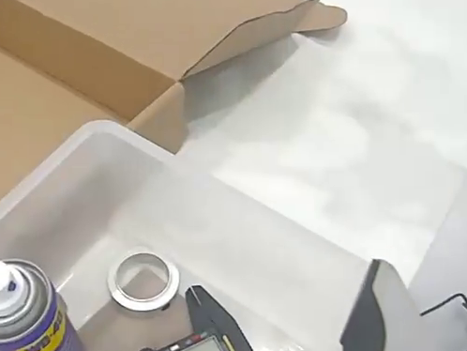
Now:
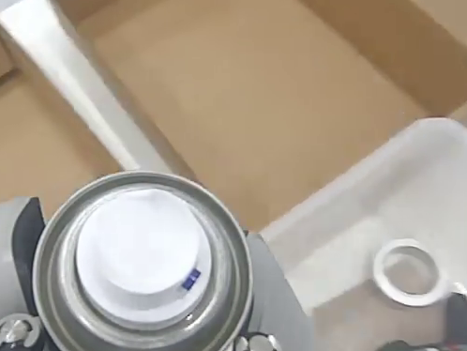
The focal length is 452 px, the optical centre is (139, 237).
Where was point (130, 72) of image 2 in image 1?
out of view
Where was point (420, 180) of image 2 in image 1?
[125, 188]
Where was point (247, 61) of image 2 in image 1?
out of view
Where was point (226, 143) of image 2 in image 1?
out of view
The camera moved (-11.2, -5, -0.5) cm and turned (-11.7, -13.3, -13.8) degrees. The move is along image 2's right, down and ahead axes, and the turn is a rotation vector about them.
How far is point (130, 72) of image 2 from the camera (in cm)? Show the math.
Match in image 1: out of view, so can't triangulate
Depth ≈ 42.1 cm
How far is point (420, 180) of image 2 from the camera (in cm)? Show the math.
Match in image 1: (125, 188)
Lens distortion: too large to triangulate
Depth ≈ 29.9 cm
